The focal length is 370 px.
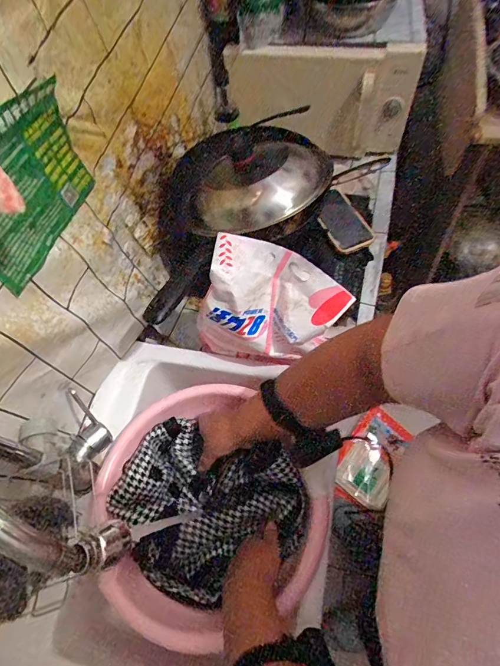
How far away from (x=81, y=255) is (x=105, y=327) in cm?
11.7

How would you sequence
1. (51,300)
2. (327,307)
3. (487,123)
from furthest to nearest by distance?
1. (487,123)
2. (327,307)
3. (51,300)

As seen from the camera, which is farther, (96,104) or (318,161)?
(318,161)

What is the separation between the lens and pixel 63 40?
17.55 inches

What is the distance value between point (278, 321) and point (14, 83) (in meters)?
0.428

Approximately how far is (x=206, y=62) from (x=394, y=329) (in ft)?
2.469

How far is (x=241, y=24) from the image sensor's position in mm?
731

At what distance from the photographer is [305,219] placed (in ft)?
2.235

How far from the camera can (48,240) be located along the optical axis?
465mm

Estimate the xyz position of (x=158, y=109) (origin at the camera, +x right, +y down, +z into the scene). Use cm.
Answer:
(-16.2, -39.4, 65.8)

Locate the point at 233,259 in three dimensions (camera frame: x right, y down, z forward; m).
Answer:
(-0.024, -0.104, 0.527)

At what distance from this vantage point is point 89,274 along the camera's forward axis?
0.543 metres

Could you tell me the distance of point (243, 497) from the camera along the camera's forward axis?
580 millimetres

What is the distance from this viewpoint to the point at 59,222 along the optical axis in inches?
18.83

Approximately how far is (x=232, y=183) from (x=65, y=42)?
0.950ft

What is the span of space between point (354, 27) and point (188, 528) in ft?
3.313

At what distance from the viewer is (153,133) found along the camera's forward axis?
65.8 centimetres

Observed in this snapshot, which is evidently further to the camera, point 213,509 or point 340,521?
point 213,509

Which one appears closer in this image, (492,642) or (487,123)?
(492,642)

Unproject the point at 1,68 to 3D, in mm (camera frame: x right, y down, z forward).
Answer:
(-248, -264, 373)

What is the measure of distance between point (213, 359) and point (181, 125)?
1.573ft

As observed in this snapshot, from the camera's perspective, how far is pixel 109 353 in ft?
2.061

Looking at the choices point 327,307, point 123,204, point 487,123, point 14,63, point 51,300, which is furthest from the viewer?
point 487,123
